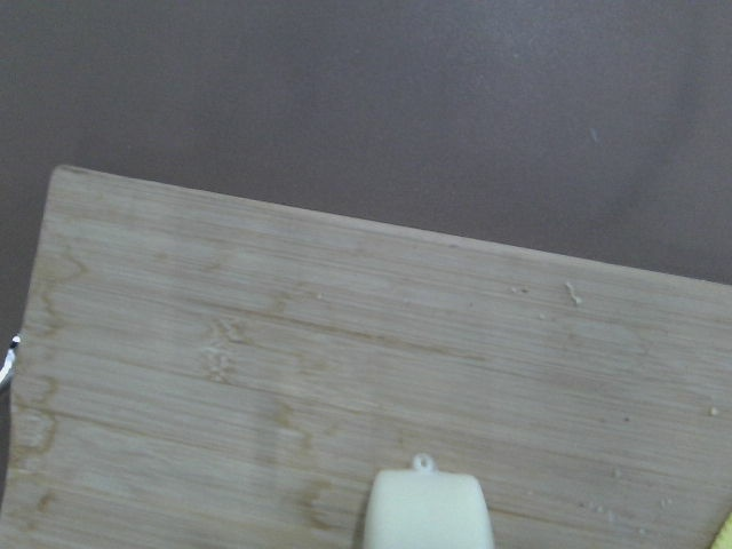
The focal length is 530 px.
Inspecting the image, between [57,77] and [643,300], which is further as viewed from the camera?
[57,77]

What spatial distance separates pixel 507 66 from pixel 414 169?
0.051 m

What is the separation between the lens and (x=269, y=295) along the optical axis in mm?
185

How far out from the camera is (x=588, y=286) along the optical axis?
0.588 feet

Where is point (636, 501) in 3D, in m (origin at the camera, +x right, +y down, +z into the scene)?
(0.089, 0.076, 0.175)

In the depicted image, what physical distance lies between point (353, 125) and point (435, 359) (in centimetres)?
9.0

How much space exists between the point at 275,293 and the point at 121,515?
0.095m

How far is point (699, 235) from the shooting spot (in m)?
0.187

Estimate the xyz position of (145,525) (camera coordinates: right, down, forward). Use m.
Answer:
(-0.077, 0.088, 0.185)

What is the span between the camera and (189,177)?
0.199 m

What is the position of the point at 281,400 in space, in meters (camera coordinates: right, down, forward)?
(-0.030, 0.044, 0.183)

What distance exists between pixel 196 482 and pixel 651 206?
0.616 feet

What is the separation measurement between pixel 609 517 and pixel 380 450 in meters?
0.079

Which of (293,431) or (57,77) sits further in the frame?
(57,77)

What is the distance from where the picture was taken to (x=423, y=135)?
0.195m

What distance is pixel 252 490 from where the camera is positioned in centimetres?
18.3

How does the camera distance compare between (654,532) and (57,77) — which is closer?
(654,532)

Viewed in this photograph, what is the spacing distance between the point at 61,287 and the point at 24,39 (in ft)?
0.332

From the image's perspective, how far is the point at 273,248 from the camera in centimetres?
18.5

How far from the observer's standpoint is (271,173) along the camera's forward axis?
0.197m

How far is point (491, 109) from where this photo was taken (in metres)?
0.193
